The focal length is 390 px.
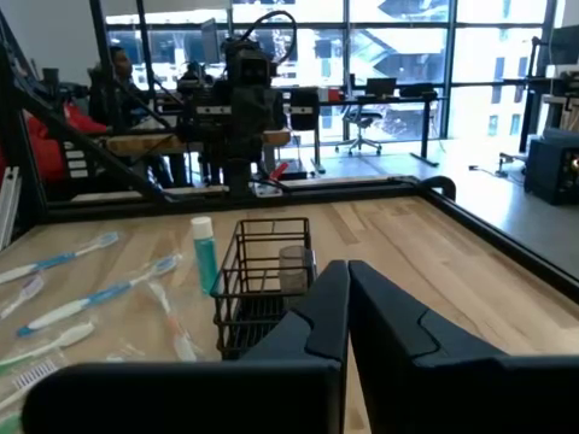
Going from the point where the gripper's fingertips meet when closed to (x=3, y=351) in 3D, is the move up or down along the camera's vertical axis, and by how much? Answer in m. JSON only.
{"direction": "down", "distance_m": 0.110}

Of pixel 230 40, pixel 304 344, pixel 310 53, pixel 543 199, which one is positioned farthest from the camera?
pixel 310 53

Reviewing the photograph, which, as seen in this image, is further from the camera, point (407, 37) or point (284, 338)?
point (407, 37)

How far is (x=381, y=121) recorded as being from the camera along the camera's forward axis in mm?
4314

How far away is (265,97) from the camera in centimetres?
54.7

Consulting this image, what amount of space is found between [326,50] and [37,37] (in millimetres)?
2708

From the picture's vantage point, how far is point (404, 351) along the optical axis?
62mm

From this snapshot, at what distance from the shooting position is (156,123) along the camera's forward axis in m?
1.926

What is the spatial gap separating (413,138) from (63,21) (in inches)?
138.93

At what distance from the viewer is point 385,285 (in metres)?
0.087

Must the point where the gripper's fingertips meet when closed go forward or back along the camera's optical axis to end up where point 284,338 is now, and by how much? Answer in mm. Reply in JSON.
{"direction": "back", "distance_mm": 43}

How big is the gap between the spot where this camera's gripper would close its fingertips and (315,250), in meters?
0.463

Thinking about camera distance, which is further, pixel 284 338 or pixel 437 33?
pixel 437 33

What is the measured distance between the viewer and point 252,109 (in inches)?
21.84

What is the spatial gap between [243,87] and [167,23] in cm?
373.4

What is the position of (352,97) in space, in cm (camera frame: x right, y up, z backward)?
(61.8, 116.3, -376.3)

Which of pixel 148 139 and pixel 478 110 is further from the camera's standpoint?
pixel 478 110

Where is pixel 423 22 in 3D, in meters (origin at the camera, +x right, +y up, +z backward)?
(1.530, 2.213, -4.321)

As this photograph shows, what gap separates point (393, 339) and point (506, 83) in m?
5.073

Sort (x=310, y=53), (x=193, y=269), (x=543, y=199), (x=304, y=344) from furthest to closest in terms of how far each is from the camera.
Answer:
(x=310, y=53), (x=543, y=199), (x=193, y=269), (x=304, y=344)

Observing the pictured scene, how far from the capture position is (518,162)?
3.792 m

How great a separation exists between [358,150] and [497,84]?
5.985 feet

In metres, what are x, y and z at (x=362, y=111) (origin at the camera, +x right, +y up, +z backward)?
(0.792, 1.139, -4.186)

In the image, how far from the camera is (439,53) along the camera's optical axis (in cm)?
442.8

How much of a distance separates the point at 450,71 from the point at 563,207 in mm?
2328

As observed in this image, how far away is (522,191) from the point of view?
3.197 metres

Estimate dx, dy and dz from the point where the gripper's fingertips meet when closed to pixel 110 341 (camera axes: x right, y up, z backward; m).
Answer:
(-0.191, -0.104, -0.286)
